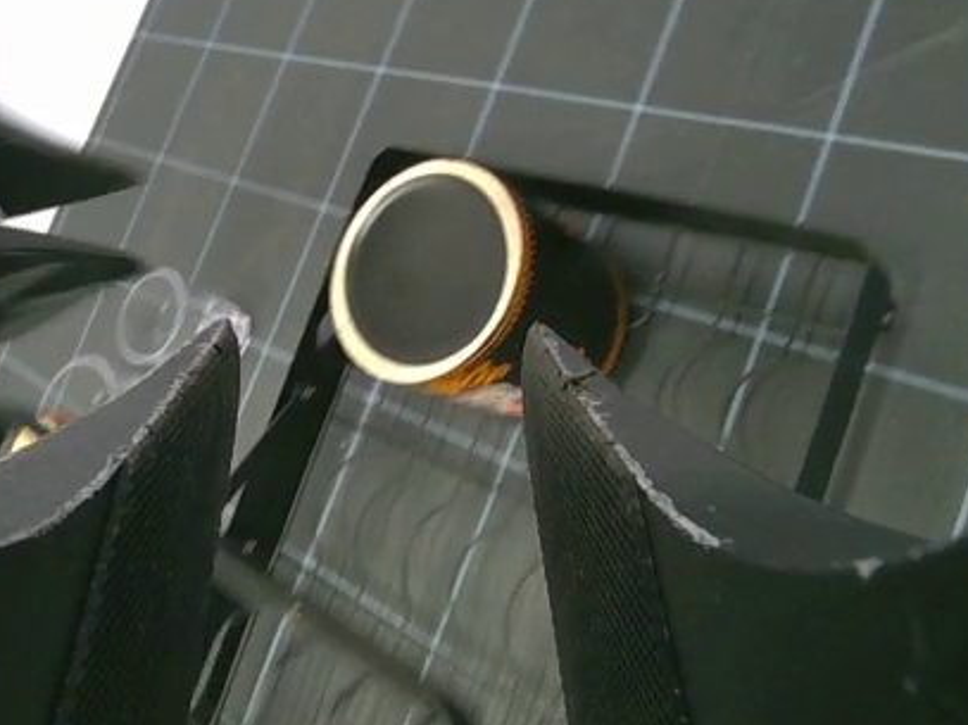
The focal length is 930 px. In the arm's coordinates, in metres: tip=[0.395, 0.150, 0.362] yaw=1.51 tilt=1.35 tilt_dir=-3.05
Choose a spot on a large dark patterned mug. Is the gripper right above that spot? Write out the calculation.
Large dark patterned mug: at (441, 274)
Where the gripper would land: (841, 543)
Gap right in the image ≈ -0.120 m
Gap up in the image ≈ 0.110 m
Image right, in the arm's axes = (cos(yaw), sin(yaw)) = (cos(1.51), sin(1.51)) = (0.061, 0.998)
Image up, in the arm's axes = (-sin(yaw), cos(yaw)) = (-0.998, 0.061)
Move = gap right × image right + gap up × image up = -0.120 × (0.061, 0.998) + 0.110 × (-0.998, 0.061) = (-0.117, -0.113) m
Target = tip + move = (0.395, 0.150) + (-0.117, -0.113) = (0.278, 0.037) m
Length of the move = √((-0.117)² + (-0.113)²) = 0.163 m
Lined up (within 0.02 m)? 0.163 ≥ 0.02, so no
